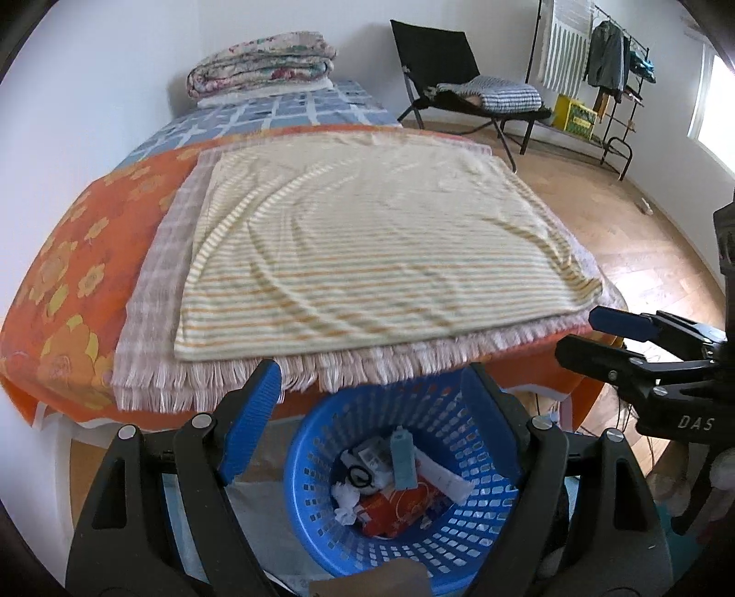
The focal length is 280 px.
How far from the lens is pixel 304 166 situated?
416mm

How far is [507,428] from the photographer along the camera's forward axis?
72 millimetres

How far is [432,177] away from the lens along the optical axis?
430 millimetres

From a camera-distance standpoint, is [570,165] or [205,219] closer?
[205,219]

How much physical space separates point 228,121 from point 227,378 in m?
0.936

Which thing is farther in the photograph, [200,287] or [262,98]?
[262,98]

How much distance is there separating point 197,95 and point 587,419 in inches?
72.80

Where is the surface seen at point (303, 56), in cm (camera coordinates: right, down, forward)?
(-29.7, -106.9, 94.4)

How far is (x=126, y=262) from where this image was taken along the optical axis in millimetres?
282

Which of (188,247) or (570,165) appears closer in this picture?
(188,247)

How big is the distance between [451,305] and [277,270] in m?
0.172

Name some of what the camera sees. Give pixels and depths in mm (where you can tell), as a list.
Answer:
- trash (400,482): 349 mm
- black ring (361,475)
- striped cloth (368,248): 301 mm
- bed (74,285)
- blue basket (464,547)
- fringed blanket (152,294): 243 mm

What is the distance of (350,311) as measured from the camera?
0.249 meters

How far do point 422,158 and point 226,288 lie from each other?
410 millimetres

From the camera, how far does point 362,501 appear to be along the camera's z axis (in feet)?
1.107

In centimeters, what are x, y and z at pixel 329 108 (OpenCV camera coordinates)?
(-13.2, -62.2, 81.9)

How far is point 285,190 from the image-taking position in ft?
1.186

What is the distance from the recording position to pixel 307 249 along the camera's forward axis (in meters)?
0.294
